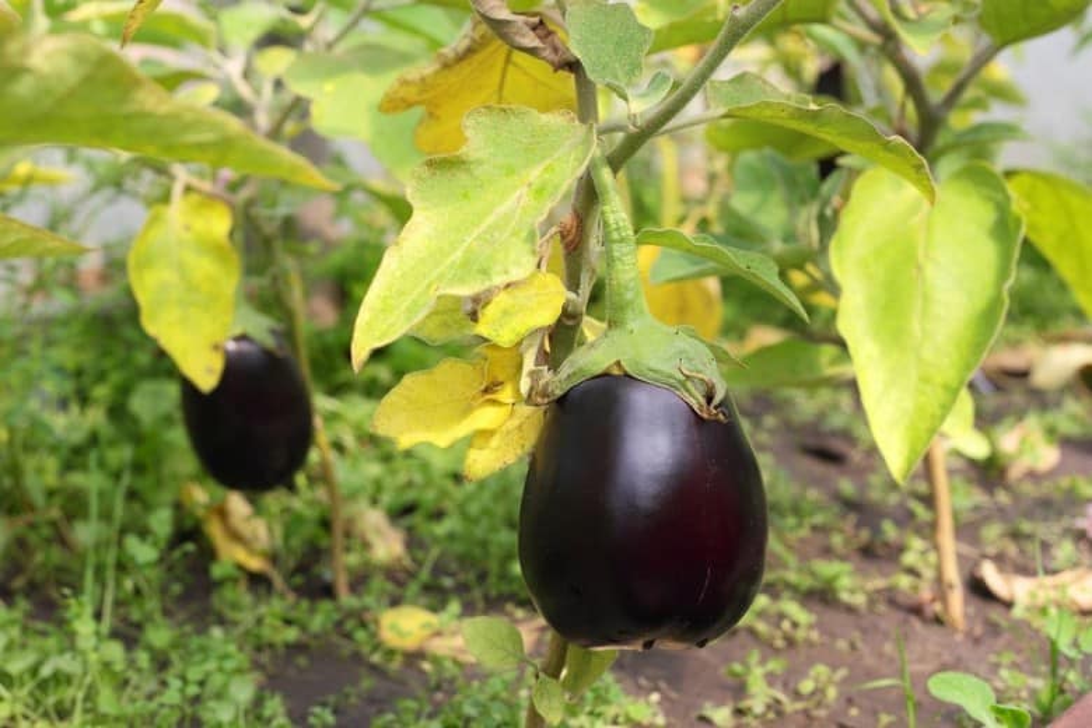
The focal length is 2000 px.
Measured side to side, is the green calyx at [636, 328] larger than 40 millimetres? Answer: Yes.
Measured side to side, is the plant stem at [945, 536] larger than 30 millimetres? Answer: No.
Measured side to side, is the yellow leaf at [188, 283] larger than 90 millimetres? Answer: No.
Measured side to side, is the ripe eggplant at [640, 520] larger than 45 millimetres? Answer: Yes.
What is the maximum extent of the yellow leaf at [188, 283] in millimeters? Answer: 114 millimetres.
Guess the length of the green calyx at [636, 328]. In millimeters, please. Answer: 121 millimetres.
